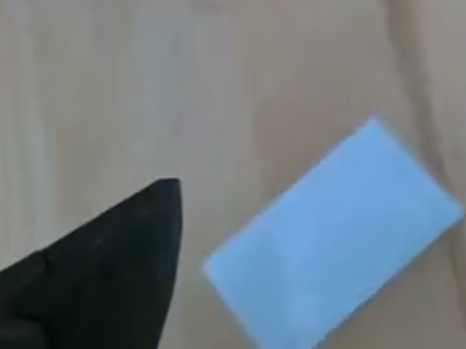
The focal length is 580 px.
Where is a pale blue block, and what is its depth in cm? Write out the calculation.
Position in the image: (333, 241)
Edges: (239, 322), (418, 163)
Apparent size = √((418 - 239)² + (322 - 163)²) = 239 px
True size ≈ 6.1 cm
Depth = focal length × true size / apparent size = 580 × 6.1 / 239 = 14.8 cm
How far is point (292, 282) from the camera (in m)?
0.145
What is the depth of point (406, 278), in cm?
15.6
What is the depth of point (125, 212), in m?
0.089
